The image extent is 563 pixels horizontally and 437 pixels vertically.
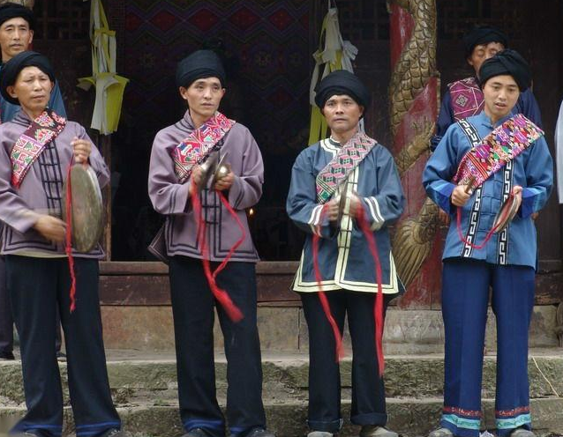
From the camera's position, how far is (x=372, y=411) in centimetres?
1260

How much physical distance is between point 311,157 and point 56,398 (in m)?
1.84

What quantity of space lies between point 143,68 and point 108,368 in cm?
877

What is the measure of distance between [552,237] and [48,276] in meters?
6.41

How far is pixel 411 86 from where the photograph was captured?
16.2 m

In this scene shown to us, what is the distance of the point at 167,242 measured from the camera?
12874 millimetres

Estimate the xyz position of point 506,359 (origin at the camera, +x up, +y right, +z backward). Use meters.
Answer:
(-0.70, 1.12, -12.74)

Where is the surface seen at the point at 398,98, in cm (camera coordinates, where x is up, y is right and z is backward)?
(76, 74, -1625)

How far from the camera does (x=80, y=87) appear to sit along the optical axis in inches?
710

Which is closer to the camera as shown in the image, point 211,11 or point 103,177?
point 103,177

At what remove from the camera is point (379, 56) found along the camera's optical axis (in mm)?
18111

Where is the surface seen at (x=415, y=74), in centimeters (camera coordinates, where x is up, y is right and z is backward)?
(91, 84, -1619)

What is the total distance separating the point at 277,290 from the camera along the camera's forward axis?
58.8 ft

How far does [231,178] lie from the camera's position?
12586mm

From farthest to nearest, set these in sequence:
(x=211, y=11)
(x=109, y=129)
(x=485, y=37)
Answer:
(x=211, y=11)
(x=109, y=129)
(x=485, y=37)

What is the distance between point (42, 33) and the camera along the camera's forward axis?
18.1 meters

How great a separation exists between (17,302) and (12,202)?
51cm

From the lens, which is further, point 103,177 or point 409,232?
point 409,232

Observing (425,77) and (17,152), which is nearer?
(17,152)

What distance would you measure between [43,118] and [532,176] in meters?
2.49

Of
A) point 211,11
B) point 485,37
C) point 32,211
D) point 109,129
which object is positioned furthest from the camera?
point 211,11

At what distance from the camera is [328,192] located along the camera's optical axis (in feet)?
42.3

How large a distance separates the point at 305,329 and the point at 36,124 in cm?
541
